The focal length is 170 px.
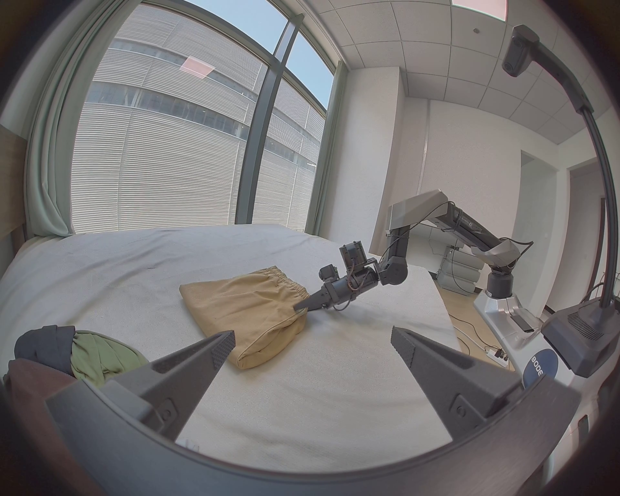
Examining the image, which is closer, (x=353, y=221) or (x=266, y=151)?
(x=266, y=151)

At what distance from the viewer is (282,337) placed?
0.27m

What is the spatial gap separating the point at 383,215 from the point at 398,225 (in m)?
2.07

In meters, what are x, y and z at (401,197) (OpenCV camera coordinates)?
(1.424, -0.793, 2.330)

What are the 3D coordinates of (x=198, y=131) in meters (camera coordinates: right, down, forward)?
(-0.820, -0.860, 0.937)

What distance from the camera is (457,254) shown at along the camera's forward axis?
1.83 metres

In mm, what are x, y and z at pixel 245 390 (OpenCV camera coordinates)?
(-90, 198, 180)

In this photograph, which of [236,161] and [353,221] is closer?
[236,161]

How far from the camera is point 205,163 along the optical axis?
1.08m

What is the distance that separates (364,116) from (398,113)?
1.726 feet

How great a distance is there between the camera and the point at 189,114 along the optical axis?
2.702 ft

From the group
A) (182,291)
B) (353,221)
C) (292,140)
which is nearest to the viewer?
(182,291)

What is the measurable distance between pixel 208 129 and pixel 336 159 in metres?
1.57

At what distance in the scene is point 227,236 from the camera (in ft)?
2.98

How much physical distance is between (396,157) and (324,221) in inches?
56.90

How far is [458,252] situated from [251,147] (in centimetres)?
278.0

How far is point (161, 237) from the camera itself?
658mm

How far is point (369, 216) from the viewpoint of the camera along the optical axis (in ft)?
6.58

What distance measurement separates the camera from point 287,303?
0.34 m

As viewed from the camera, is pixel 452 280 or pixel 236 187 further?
pixel 452 280

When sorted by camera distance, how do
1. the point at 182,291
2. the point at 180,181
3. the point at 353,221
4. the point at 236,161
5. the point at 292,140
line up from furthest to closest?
1. the point at 353,221
2. the point at 292,140
3. the point at 236,161
4. the point at 180,181
5. the point at 182,291

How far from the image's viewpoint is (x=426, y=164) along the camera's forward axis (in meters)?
2.11

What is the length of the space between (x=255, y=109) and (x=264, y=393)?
1.88 meters
